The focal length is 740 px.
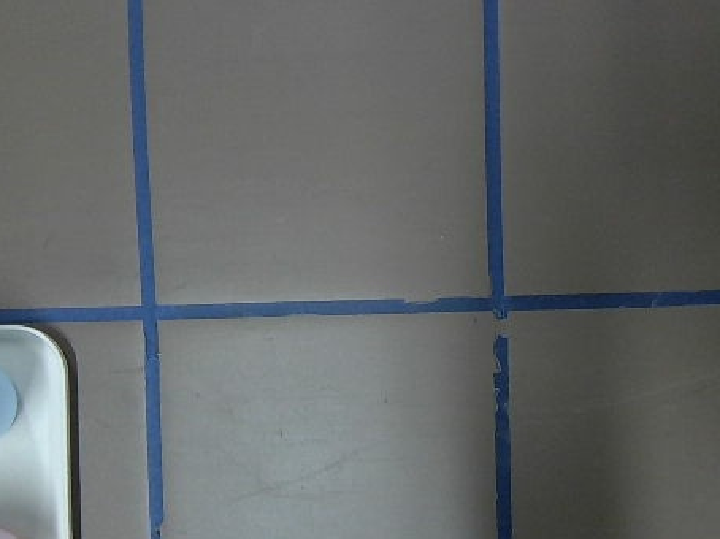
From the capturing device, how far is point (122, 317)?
1.665 feet

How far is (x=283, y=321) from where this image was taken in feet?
1.643

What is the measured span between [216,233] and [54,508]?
0.222 metres

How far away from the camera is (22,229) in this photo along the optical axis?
51.2 centimetres

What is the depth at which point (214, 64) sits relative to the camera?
0.503m

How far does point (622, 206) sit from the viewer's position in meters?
0.487

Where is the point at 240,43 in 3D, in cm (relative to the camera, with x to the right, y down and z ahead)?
(-8.0, -15.1, 50.2)

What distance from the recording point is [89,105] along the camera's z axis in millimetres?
509

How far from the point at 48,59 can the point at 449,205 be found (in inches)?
11.43

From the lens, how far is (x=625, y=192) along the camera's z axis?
487 mm

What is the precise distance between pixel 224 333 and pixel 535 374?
0.213m

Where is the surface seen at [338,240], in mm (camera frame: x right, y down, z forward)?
(-14, -20, 498)

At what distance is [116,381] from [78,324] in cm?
4.7

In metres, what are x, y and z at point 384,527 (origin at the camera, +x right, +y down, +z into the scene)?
(0.017, 0.177, 0.496)

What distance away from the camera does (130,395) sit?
507 millimetres

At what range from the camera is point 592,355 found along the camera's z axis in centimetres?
48.8

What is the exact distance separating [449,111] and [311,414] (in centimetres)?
22.4

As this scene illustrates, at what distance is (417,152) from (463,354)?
0.139 meters
